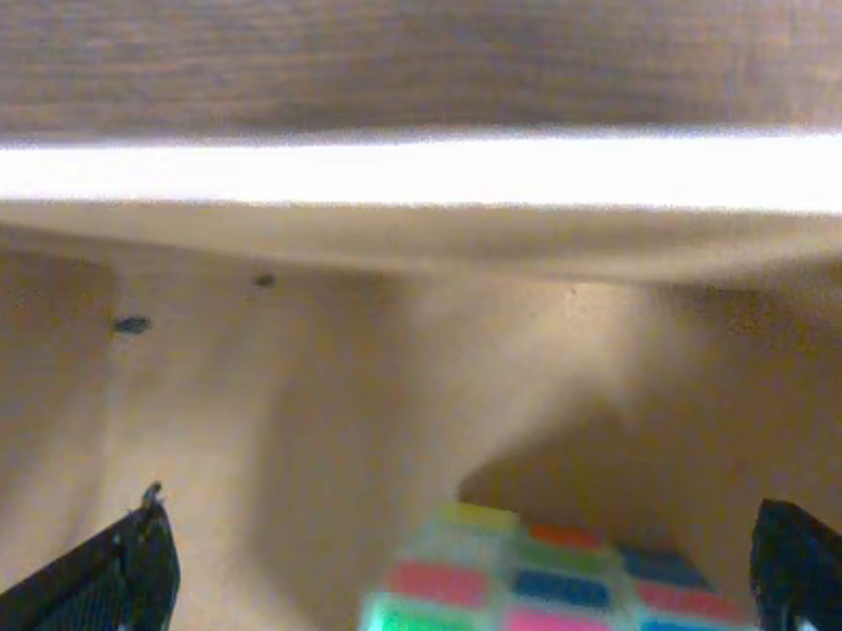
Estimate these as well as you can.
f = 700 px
Is my end effector aligned on the colourful puzzle cube seen at column 520, row 627 inside 0.05 m?
(A) No
(B) Yes
(B)
